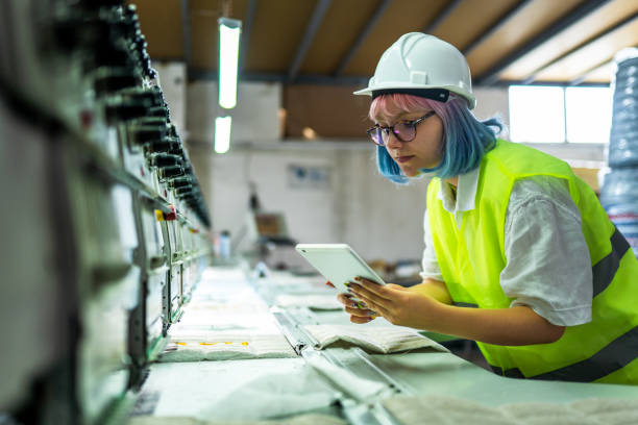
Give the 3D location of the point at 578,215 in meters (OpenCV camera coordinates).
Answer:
(0.63, 0.01, 1.15)

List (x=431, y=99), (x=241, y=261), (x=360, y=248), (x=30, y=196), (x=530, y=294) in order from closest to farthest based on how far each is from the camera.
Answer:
(x=30, y=196) < (x=530, y=294) < (x=431, y=99) < (x=241, y=261) < (x=360, y=248)

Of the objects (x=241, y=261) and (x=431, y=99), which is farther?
(x=241, y=261)

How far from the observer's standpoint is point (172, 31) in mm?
6207

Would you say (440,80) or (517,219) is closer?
(517,219)

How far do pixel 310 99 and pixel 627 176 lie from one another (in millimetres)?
5380

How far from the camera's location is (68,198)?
58 cm

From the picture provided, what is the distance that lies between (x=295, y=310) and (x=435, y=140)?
982 millimetres

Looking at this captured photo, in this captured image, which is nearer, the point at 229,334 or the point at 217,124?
the point at 229,334

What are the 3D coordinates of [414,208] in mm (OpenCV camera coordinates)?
(1660, -64, 8242)

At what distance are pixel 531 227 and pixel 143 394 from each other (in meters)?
0.94

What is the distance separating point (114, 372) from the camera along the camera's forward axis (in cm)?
82

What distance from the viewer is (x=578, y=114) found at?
8273 millimetres

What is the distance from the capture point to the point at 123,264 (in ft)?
2.77

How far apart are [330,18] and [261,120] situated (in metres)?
2.46

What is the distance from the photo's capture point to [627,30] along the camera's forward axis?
238 inches

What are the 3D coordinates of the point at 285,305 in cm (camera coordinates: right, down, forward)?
(-15, 42, 212)

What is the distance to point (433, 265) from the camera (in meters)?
1.77

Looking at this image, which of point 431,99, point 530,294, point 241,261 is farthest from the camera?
point 241,261

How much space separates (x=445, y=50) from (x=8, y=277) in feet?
4.24

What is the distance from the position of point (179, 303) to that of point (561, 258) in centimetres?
123

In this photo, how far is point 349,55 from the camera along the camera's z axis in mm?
6957

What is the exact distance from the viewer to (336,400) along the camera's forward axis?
2.94 ft
